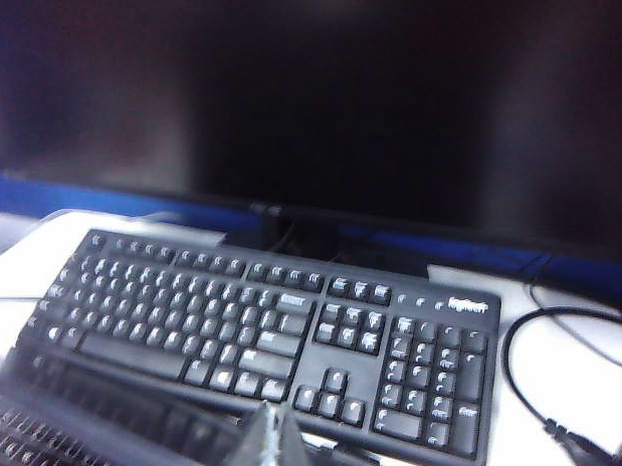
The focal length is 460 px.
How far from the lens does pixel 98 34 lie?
0.338m

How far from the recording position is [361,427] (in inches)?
13.77

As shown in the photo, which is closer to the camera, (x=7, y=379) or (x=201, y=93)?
(x=201, y=93)

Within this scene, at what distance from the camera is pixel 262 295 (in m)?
0.428

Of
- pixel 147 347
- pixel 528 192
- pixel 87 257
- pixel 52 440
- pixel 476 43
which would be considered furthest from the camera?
pixel 87 257

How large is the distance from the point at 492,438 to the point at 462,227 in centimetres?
16.4

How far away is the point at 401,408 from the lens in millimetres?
351

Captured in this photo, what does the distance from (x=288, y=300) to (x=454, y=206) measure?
0.581 feet

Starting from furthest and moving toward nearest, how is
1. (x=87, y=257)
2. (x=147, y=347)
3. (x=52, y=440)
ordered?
1. (x=87, y=257)
2. (x=147, y=347)
3. (x=52, y=440)

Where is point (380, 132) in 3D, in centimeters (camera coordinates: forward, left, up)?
(30.4, -4.6, 6.7)

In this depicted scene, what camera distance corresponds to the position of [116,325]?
44.2 centimetres

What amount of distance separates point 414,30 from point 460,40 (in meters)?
0.026

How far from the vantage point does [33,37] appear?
1.188ft

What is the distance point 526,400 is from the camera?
1.132ft

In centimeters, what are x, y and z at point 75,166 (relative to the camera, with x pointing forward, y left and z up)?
(44.2, 22.5, 6.4)

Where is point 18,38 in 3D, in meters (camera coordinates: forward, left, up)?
(0.368, 0.234, 0.156)

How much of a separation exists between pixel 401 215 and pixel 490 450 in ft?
0.614

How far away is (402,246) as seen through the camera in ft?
1.752

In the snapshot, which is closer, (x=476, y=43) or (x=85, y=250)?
(x=476, y=43)

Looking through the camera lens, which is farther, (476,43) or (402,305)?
(402,305)

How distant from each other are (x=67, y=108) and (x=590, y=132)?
0.396 m

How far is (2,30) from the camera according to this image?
36.9 cm

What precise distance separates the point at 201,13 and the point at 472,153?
0.645 ft
